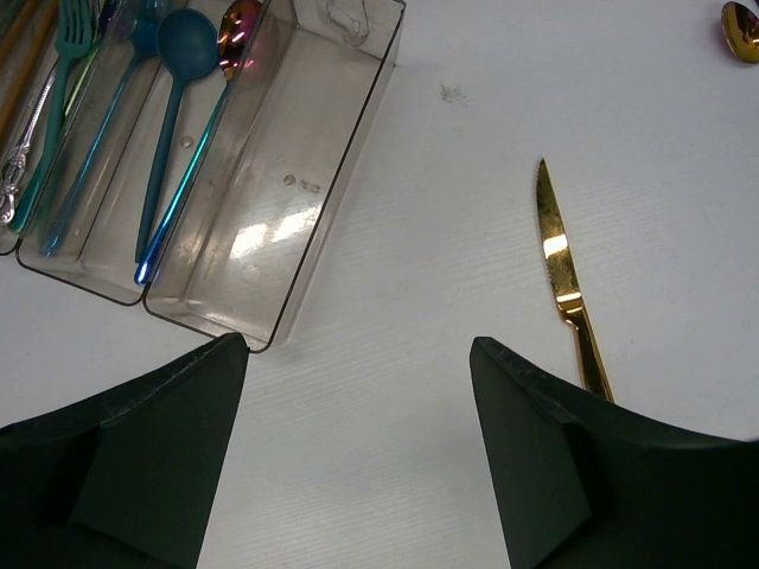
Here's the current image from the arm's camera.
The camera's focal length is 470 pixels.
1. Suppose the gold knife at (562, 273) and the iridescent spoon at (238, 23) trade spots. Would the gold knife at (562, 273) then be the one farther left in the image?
yes
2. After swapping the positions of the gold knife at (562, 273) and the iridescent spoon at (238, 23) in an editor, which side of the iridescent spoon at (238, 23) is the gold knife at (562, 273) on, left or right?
left
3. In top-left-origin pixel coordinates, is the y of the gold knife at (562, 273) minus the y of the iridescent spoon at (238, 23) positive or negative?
positive
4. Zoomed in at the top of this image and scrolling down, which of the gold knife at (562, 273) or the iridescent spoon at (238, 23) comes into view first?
the iridescent spoon
